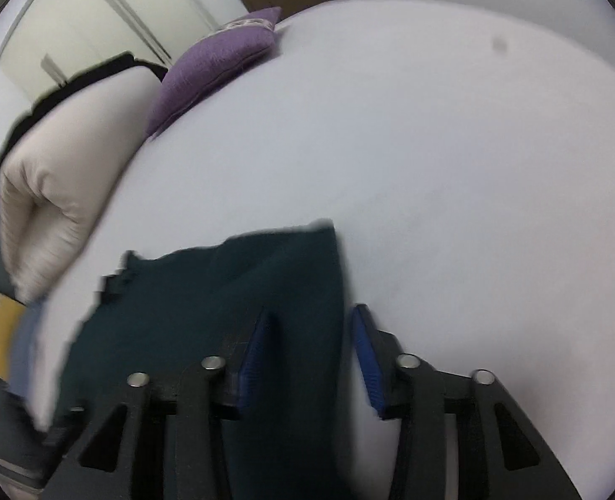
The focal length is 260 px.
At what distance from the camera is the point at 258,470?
3.66 inches

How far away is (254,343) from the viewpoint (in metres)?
0.092

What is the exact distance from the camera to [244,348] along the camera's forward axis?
8.8 cm

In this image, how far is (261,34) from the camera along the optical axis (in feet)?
1.437

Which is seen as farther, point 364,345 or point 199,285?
point 199,285

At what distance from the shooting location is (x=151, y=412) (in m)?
0.057

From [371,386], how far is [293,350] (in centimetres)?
5.6

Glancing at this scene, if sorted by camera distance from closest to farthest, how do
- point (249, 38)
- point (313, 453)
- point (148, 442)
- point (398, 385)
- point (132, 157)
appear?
1. point (148, 442)
2. point (398, 385)
3. point (313, 453)
4. point (249, 38)
5. point (132, 157)

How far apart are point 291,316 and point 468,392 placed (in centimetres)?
9.4

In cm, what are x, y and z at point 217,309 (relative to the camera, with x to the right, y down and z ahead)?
(-5.8, 3.8, 15.7)

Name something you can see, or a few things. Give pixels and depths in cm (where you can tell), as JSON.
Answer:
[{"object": "rolled cream duvet", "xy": [66, 154]}, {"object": "dark green sweater", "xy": [216, 305], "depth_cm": 16.0}, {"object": "purple cushion", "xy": [216, 73], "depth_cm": 48.0}, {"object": "white bed sheet", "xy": [442, 167]}]

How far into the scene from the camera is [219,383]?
0.072 meters

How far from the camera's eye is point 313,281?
140mm

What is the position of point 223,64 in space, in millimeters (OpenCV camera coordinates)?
(-197, -428, 463)

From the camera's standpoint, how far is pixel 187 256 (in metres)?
0.207

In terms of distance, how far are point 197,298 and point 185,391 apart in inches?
4.76

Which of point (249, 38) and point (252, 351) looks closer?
point (252, 351)

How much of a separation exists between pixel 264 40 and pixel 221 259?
1.743 feet
